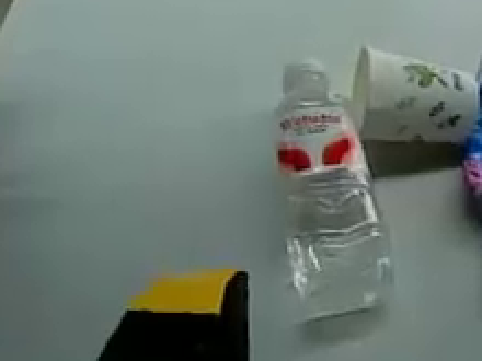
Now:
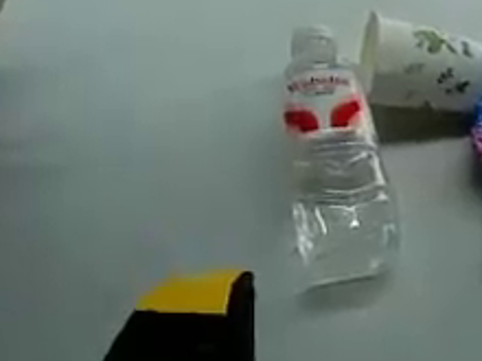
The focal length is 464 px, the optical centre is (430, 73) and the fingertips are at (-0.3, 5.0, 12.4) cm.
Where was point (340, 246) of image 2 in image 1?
[335, 281]
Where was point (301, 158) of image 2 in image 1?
[295, 194]
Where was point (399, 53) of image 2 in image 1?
[391, 89]
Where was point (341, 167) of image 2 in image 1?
[333, 205]
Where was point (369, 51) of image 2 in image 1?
[360, 86]
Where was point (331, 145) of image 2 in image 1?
[324, 183]
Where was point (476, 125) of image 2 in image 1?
[468, 157]
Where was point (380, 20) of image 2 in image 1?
[371, 55]
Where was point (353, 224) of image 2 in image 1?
[348, 260]
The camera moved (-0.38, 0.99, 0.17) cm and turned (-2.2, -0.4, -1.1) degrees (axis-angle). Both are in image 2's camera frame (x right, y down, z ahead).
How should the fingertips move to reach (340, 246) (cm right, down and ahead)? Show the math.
In image 1: (335, 281)
Lens distortion: too large to triangulate
Depth by eye ≈ 23.2 cm
Right of the camera ≈ -4.8 cm
Down from the camera ≈ 9.2 cm
Offset = (right, down, depth) − fingertips = (-4.8, 9.2, 23.2) − (-0.3, 5.0, 12.4) = (-4.5, 4.2, 10.8) cm
Between the fingers? no
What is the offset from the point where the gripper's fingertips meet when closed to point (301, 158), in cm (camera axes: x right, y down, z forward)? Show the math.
In image 1: (295, 194)
Lens distortion: too large to triangulate
Depth by eye ≈ 24.0 cm
Right of the camera ≈ -7.0 cm
Down from the camera ≈ 4.6 cm
Offset = (right, down, depth) − fingertips = (-7.0, 4.6, 24.0) − (-0.3, 5.0, 12.4) = (-6.7, -0.4, 11.6) cm
Between the fingers? no
